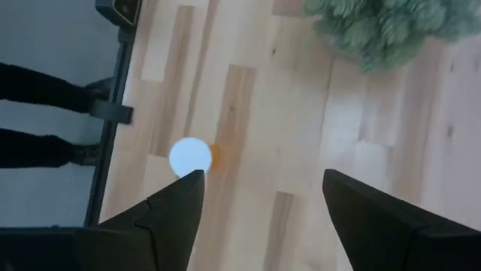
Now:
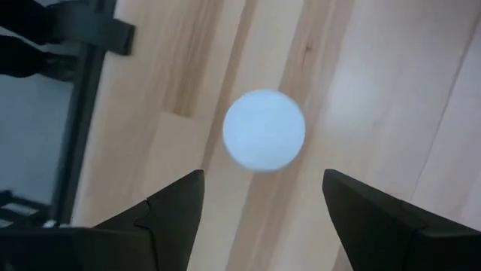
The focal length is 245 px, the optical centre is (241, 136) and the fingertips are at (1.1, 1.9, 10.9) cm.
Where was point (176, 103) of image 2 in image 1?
[157, 149]
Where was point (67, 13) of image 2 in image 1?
[96, 106]
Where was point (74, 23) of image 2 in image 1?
[100, 110]
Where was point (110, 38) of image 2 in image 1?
[119, 115]
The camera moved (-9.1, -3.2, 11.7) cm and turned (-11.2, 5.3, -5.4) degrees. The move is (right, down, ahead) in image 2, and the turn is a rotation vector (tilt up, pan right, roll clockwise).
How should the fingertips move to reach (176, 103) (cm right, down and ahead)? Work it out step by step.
In image 1: (157, 149)
Lens distortion: small
Without the rotation = (157, 149) rotated by (11.2, -5.3, 5.4) degrees = (131, 91)
Disparity in x = 131 - 176 = -45 px
Pixels from centre = 131 - 241 = -110 px
Depth = (focal length * move right - pixels from centre * move ahead) / disparity = (245 * (-9.1) - (-110) * 11.7) / (-45) = (-2229.5 - (-1287)) / (-45) = -942.5 / (-45) = 20.9 cm
Right of the camera = (x - centre x) * depth / focal length = (176 - 241) * 20.9 / 245 = -5.5 cm
Down from the camera = (y - centre y) * depth / focal length = (103 - 136) * 20.9 / 245 = -2.8 cm
From the fingertips = (right, down, depth) - fingertips = (-5.5, -2.8, 20.9) - (1.1, 1.9, 10.9) = (-6.6, -4.7, 10.0) cm
Between the fingers? no
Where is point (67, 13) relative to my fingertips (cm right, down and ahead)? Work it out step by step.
In image 1: (96, 106)
Lens distortion: small
Without the rotation = (96, 106) rotated by (11.2, -5.3, 5.4) degrees = (61, 35)
Disparity in y = 35 - 13 = 22 px
Pixels from centre = 35 - 136 = -101 px
Depth = (focal length * move down - pixels from centre * move ahead) / disparity = (245 * (-3.2) - (-101) * 11.7) / 22 = (-784 - (-1181.7)) / 22 = 397.7 / 22 = 18.1 cm
Right of the camera: about -13.1 cm
Down from the camera: about -9.2 cm
From the fingertips = (right, down, depth) - fingertips = (-13.1, -9.2, 18.1) - (1.1, 1.9, 10.9) = (-14.2, -11.1, 7.2) cm
Between the fingers? no
